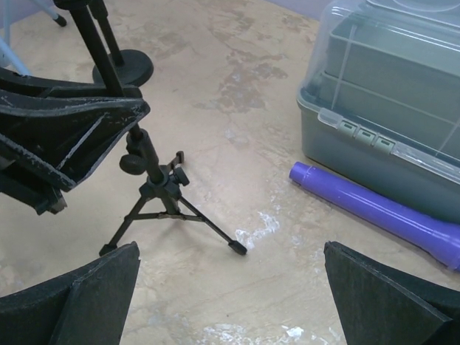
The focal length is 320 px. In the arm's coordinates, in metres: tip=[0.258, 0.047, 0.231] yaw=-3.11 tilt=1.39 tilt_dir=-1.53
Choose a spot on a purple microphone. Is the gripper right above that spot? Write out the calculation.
Purple microphone: pixel (459, 247)
Spot straight below the gripper: (245, 340)
Gap right in the image ≈ 0.219 m
Gap up in the image ≈ 0.070 m
Image right, in the arm's axes = (cos(yaw), sin(yaw)) = (cos(-3.11), sin(-3.11)) = (-1.000, -0.032)
Image up, in the arm's axes = (-sin(yaw), cos(yaw)) = (0.032, -1.000)
Move = gap right × image right + gap up × image up = 0.219 × (-1.000, -0.032) + 0.070 × (0.032, -1.000) = (-0.217, -0.077) m
Target = tip + move = (0.258, 0.047) + (-0.217, -0.077) = (0.041, -0.030) m
Distance to move = √((-0.217)² + (-0.077)²) = 0.230 m
Lined up (within 0.02 m)? 0.230 ≥ 0.02, so no
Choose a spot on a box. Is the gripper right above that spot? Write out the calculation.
Box: pixel (420, 94)
Spot straight below the gripper: (245, 340)
Gap right in the image ≈ 0.164 m
Gap up in the image ≈ 0.160 m
Image right, in the arm's axes = (cos(yaw), sin(yaw)) = (cos(-3.11), sin(-3.11)) = (-1.000, -0.032)
Image up, in the arm's axes = (-sin(yaw), cos(yaw)) = (0.032, -1.000)
Move = gap right × image right + gap up × image up = 0.164 × (-1.000, -0.032) + 0.160 × (0.032, -1.000) = (-0.159, -0.165) m
Target = tip + move = (0.258, 0.047) + (-0.159, -0.165) = (0.099, -0.118) m
Distance to move = √((-0.159)² + (-0.165)²) = 0.229 m
Lined up (within 0.02 m)? 0.229 ≥ 0.02, so no
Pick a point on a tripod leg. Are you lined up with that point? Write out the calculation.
Tripod leg: pixel (235, 245)
Spot straight below the gripper: (245, 340)
Gap right in the image ≈ -0.008 m
Gap up in the image ≈ 0.096 m
Image right, in the arm's axes = (cos(yaw), sin(yaw)) = (cos(-3.11), sin(-3.11)) = (-1.000, -0.032)
Image up, in the arm's axes = (-sin(yaw), cos(yaw)) = (0.032, -1.000)
Move = gap right × image right + gap up × image up = -0.008 × (-1.000, -0.032) + 0.096 × (0.032, -1.000) = (0.011, -0.096) m
Target = tip + move = (0.258, 0.047) + (0.011, -0.096) = (0.269, -0.049) m
Distance to move = √(0.011² + (-0.096)²) = 0.097 m
Lined up (within 0.02 m)? 0.097 ≥ 0.02, so no
